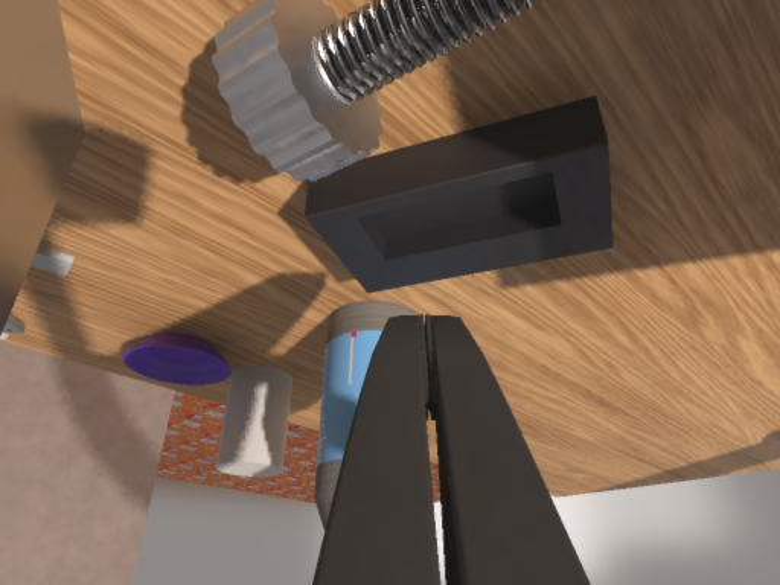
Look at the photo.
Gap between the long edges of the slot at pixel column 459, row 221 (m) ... 0.024
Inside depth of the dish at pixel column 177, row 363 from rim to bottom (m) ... 0.008
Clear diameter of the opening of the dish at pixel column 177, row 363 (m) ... 0.050
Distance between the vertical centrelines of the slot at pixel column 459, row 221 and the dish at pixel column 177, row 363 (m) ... 0.185
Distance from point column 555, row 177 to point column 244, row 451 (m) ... 0.214
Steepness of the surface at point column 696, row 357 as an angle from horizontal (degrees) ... 0
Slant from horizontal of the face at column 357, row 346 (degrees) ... 90
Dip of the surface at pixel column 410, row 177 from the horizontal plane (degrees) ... 90
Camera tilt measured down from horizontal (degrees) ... 31
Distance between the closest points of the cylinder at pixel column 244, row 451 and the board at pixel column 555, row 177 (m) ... 0.128
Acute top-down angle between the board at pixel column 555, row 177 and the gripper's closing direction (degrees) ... 21
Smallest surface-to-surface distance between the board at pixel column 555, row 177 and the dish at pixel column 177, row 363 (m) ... 0.107
